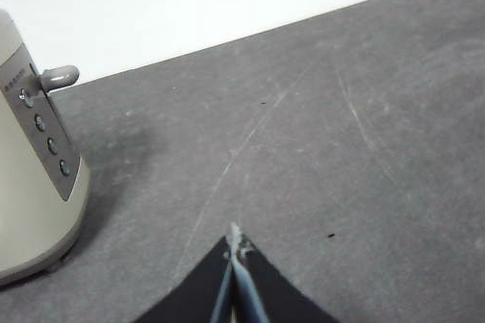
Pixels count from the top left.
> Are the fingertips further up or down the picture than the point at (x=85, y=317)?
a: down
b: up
b
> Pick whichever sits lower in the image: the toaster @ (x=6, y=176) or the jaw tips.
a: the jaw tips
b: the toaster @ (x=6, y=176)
a
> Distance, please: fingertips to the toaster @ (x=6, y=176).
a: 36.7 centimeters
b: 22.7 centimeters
b
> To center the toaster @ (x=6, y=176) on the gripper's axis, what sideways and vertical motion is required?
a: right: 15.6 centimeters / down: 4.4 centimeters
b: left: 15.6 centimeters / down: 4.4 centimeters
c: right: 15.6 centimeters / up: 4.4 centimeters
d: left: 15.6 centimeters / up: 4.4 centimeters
b
